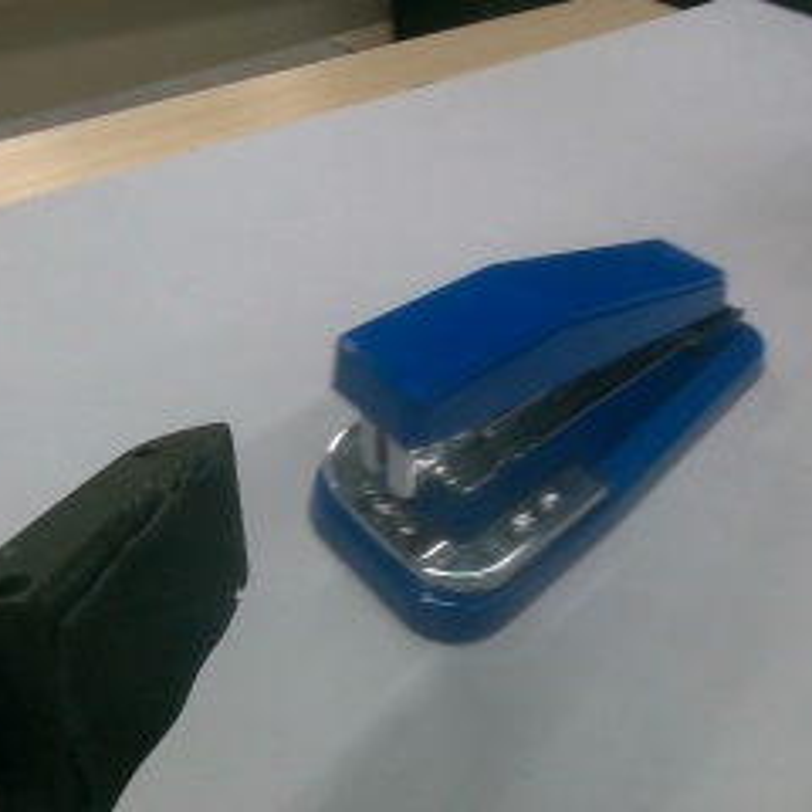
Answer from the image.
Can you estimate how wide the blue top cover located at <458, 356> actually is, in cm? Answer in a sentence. The breadth of the blue top cover located at <458, 356> is about 2.7 cm.
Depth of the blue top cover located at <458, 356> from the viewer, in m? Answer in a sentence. The estimated depth of the blue top cover located at <458, 356> from the camera is 0.133 m.
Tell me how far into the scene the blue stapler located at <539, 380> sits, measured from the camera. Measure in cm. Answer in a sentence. The camera is separated from the blue stapler located at <539, 380> by 14.8 cm.
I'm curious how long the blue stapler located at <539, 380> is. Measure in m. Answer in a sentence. The estimated length of the blue stapler located at <539, 380> is 0.114 m.
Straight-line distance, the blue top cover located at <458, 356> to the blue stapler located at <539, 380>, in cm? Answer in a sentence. The distance from the blue top cover located at <458, 356> to the blue stapler located at <539, 380> is 2.2 cm.
